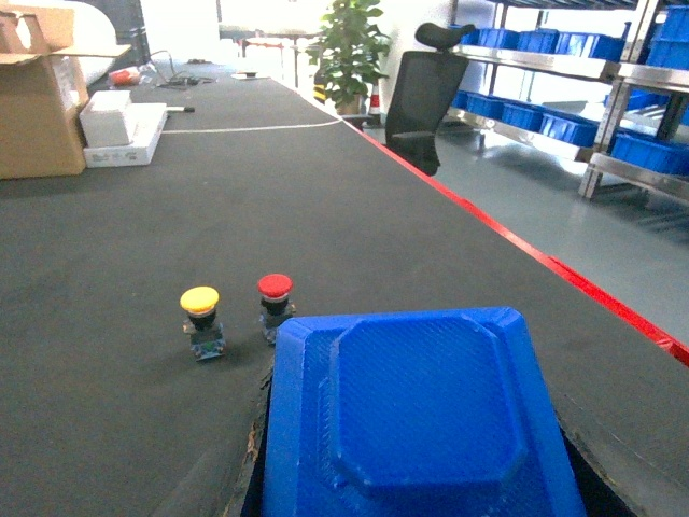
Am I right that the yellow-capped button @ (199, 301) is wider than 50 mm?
no
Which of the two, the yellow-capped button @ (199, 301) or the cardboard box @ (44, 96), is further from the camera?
the cardboard box
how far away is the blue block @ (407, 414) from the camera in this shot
65 mm
